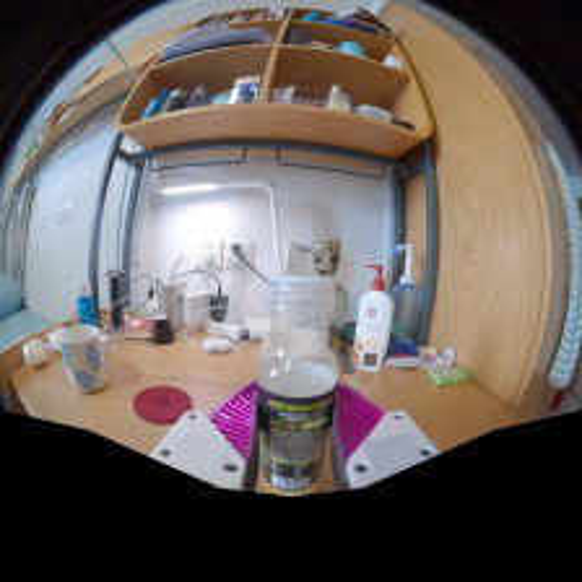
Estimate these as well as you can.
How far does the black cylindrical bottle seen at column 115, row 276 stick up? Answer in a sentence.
It stands 15.0 cm high.

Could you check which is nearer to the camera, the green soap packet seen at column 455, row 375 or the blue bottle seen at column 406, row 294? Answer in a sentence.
The green soap packet is closer.

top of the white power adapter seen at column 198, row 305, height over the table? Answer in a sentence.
It reaches 9.9 cm.

